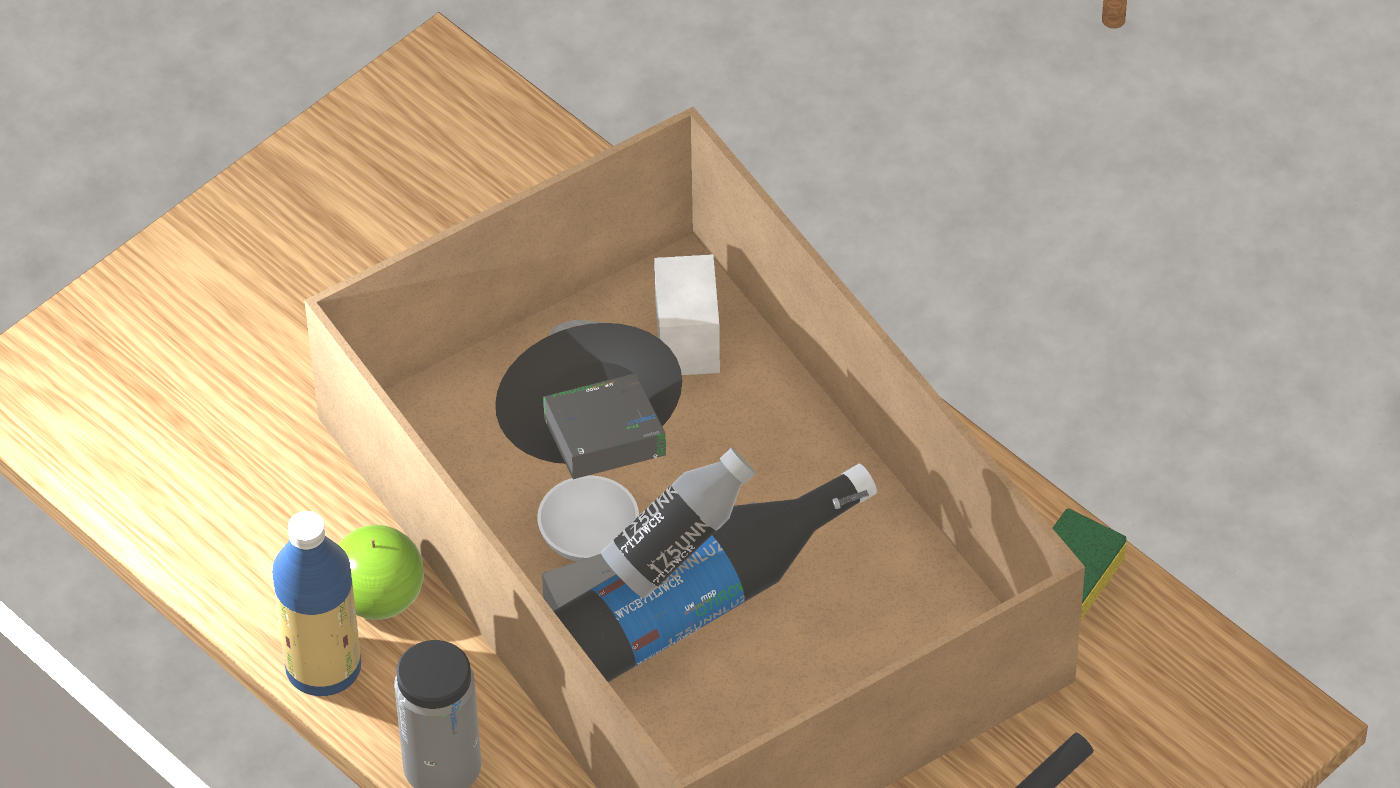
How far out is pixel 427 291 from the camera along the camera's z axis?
4455 mm

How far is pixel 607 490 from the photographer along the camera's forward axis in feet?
14.53

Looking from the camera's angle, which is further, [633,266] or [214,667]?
[214,667]

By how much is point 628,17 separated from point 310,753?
109.0cm

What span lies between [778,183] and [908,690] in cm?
175.1

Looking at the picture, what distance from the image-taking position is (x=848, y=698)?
13.518 ft

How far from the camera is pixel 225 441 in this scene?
14.745 ft

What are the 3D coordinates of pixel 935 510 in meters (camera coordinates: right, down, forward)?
(0.205, 0.102, 4.412)

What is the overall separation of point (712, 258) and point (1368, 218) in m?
1.50

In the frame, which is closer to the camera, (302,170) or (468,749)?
(468,749)

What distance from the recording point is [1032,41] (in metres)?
5.98

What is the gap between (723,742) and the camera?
4.29 metres

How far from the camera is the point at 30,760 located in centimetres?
434.1

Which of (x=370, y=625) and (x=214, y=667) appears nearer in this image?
(x=370, y=625)

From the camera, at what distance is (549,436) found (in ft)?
14.39

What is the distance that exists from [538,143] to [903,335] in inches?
43.11

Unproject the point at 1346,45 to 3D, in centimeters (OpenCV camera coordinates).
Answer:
(76.3, -41.1, 596.7)
